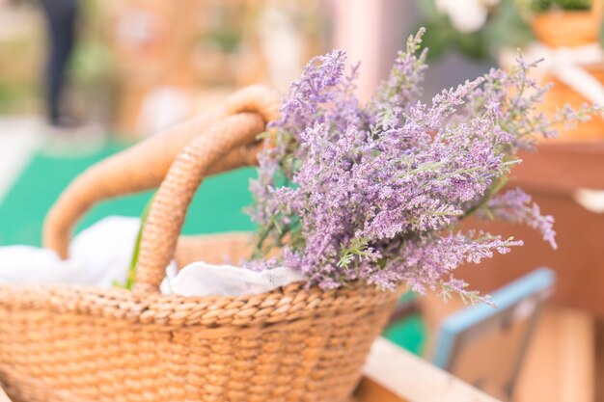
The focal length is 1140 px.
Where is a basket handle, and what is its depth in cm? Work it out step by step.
Position in the image: (152, 163)
Endpoints: (44, 223), (278, 97)
Apparent size = √((278 − 44)² + (223 − 97)²) = 266 px
Physical size ≈ 25.5 cm
Distance = focal length × physical size / apparent size = 1140 × 25.5 / 266 = 109.3 cm
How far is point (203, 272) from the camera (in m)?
0.943
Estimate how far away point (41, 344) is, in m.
1.008
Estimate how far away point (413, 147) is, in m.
0.909
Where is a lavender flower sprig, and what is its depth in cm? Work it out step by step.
Position in the image: (394, 174)
Endpoints: (252, 212), (585, 114)
Apparent size = √((585 − 252)² + (212 − 114)²) = 347 px
Physical size ≈ 28.3 cm
Distance = focal length × physical size / apparent size = 1140 × 28.3 / 347 = 93.0 cm
